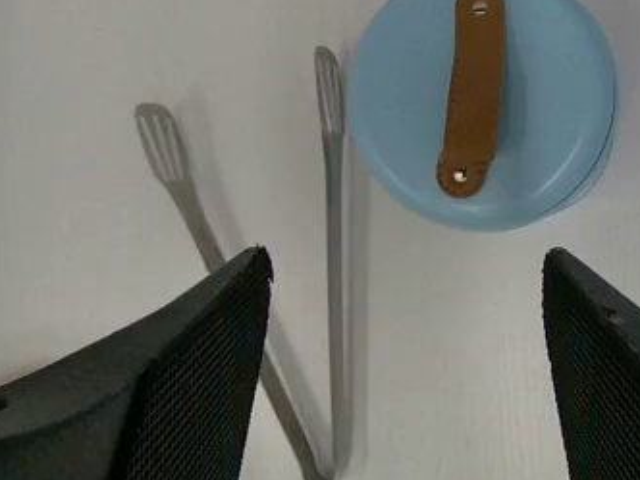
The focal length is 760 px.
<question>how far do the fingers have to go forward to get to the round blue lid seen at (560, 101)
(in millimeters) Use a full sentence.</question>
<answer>Along where the gripper points, the separation between its tips and the round blue lid seen at (560, 101) is 121 millimeters.</answer>
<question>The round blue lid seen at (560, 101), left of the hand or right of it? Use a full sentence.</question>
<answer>The lateral correction needed for the round blue lid seen at (560, 101) is to the right.</answer>
